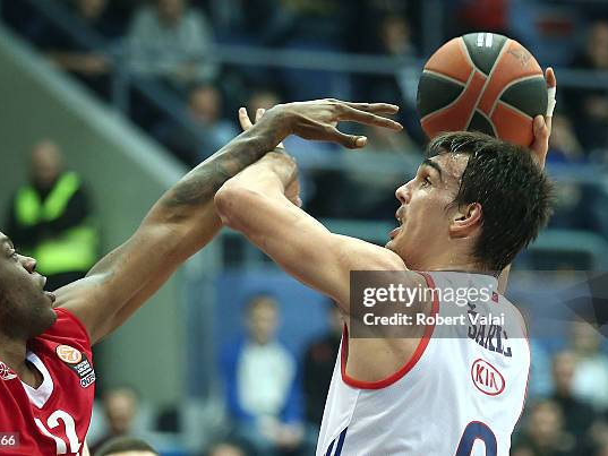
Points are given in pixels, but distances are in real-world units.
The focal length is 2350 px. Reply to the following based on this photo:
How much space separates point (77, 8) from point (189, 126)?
223 centimetres

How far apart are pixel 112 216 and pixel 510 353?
1116cm

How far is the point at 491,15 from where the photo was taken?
2376 cm

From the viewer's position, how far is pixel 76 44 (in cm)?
2019

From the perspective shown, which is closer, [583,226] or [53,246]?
[53,246]

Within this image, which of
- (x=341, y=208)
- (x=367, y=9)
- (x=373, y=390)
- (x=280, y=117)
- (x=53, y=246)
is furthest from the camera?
(x=367, y=9)

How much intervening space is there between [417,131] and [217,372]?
18.3 ft

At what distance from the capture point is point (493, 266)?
23.7 feet

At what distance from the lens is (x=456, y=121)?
8388 millimetres

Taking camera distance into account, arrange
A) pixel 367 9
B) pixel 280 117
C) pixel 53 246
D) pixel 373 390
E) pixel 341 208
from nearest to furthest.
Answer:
pixel 373 390 → pixel 280 117 → pixel 53 246 → pixel 341 208 → pixel 367 9

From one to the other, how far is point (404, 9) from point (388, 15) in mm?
1354

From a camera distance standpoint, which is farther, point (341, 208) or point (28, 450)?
point (341, 208)

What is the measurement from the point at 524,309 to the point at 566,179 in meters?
2.72

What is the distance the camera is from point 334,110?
778cm

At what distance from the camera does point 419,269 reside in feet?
23.5

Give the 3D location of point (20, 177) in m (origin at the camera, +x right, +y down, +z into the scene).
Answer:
(-2.28, -0.41, 18.93)

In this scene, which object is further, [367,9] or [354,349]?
[367,9]

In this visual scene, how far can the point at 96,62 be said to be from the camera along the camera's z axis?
64.4 ft

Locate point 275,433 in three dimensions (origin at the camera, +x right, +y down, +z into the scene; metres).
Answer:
(-0.19, 1.41, 16.10)

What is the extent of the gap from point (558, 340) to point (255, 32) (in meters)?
5.51

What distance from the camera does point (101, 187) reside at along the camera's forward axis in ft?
60.8

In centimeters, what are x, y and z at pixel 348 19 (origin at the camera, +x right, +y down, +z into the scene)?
(43, -204, 2302)

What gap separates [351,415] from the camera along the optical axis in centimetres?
669
